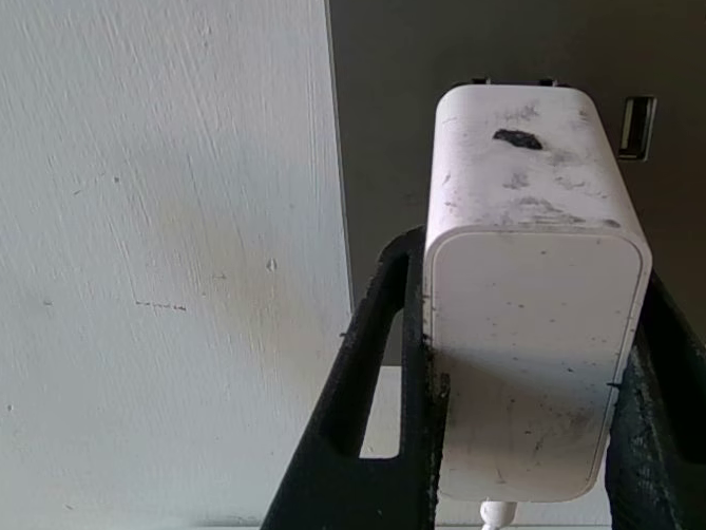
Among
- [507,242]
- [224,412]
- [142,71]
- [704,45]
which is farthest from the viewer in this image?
[224,412]

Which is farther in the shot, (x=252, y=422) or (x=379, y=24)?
(x=252, y=422)

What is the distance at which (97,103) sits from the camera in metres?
0.173

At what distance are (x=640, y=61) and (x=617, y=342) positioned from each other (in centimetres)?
6.9

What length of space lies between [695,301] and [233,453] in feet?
0.479

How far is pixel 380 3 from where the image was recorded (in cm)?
13.9

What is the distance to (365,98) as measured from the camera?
0.486ft

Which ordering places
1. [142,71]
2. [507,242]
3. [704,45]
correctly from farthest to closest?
[142,71]
[704,45]
[507,242]

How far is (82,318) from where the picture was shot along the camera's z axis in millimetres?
206

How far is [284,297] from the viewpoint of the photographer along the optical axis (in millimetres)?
191

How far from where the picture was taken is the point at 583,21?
13.3 cm

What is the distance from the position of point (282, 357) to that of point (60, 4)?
4.02 inches

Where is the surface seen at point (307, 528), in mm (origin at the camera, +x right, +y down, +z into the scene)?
(-5, 28, 72)

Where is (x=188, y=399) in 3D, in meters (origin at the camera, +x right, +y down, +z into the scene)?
(-0.049, 0.041, 0.215)

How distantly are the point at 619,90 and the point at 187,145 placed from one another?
0.334 feet

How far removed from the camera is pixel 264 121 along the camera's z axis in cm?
16.7

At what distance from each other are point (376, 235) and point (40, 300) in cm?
10.3

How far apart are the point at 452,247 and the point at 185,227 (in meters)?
0.110

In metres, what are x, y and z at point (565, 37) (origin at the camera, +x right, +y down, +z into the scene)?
(0.043, -0.046, 0.135)

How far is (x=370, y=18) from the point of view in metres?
0.140

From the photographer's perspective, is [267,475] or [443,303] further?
[267,475]

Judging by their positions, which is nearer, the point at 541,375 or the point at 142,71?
the point at 541,375

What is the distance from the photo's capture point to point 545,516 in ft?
0.695
